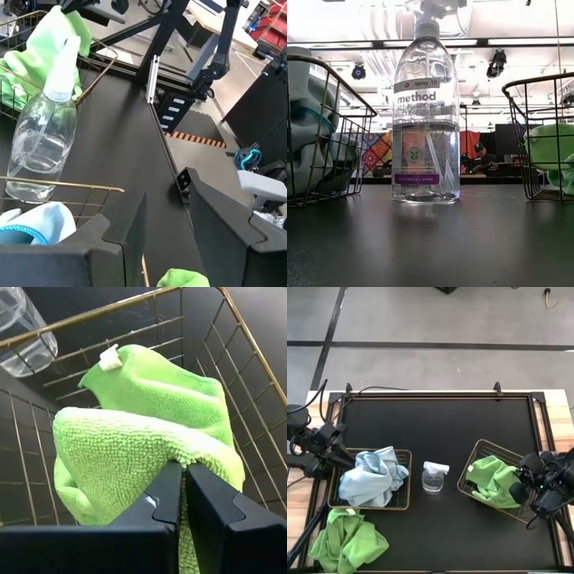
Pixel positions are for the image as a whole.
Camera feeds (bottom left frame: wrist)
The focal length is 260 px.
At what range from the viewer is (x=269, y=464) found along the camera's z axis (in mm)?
295

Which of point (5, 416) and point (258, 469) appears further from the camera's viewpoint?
point (5, 416)

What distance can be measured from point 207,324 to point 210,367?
0.065 metres

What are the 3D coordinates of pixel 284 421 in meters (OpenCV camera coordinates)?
(0.172, -0.011, 0.304)

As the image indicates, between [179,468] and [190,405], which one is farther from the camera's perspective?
[190,405]

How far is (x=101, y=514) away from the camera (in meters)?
0.134

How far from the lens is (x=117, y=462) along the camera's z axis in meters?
0.118

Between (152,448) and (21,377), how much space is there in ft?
1.003

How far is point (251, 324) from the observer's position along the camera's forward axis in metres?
0.347

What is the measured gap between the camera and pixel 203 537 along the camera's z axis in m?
0.078

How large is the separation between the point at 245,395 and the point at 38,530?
32.6 cm

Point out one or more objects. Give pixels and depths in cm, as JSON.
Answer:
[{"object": "green towel", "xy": [187, 449], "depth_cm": 10.2}]

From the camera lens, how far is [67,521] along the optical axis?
0.303 m

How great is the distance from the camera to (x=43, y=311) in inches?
15.37

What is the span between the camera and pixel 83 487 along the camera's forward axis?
5.23 inches

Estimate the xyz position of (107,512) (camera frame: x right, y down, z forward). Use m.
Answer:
(-0.018, 0.041, 0.132)

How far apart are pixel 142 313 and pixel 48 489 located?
0.266 m

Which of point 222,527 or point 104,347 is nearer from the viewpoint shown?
point 222,527
